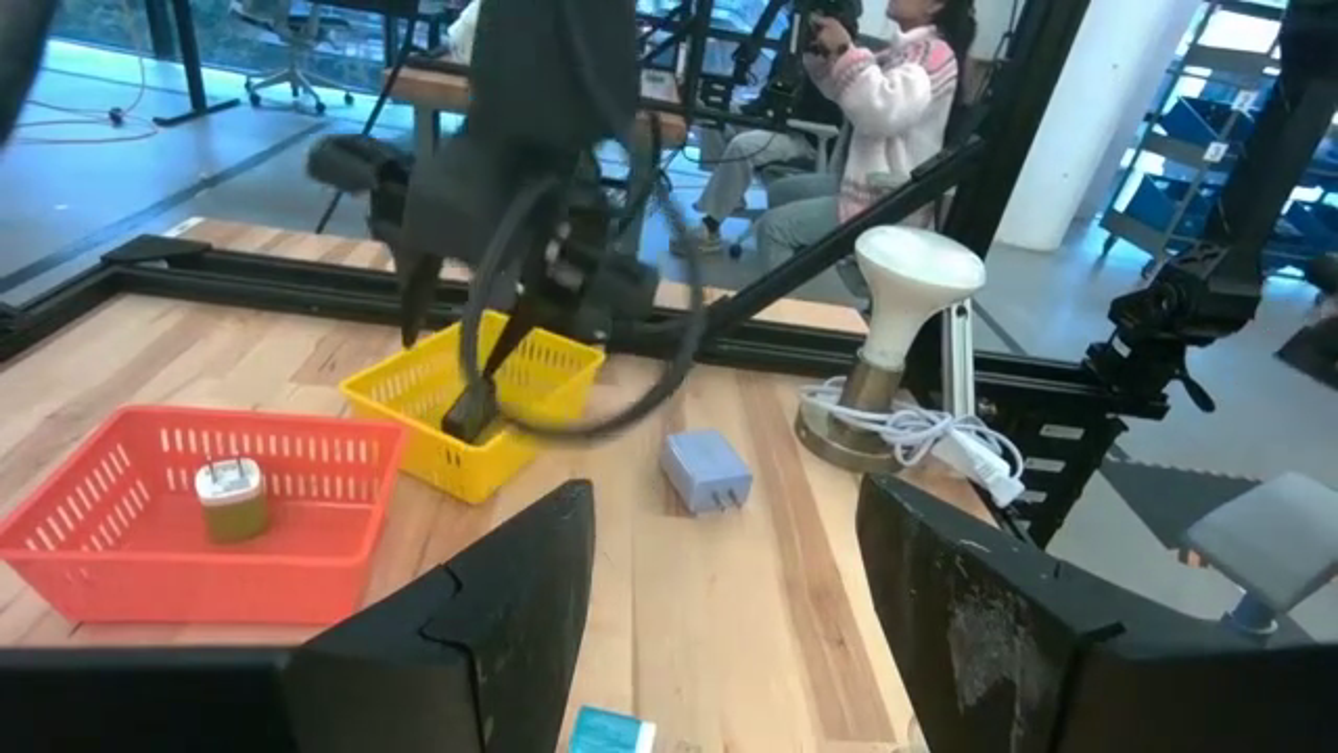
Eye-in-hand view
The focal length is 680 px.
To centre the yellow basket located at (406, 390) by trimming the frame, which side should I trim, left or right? right
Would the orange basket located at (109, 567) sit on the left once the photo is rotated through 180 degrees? no
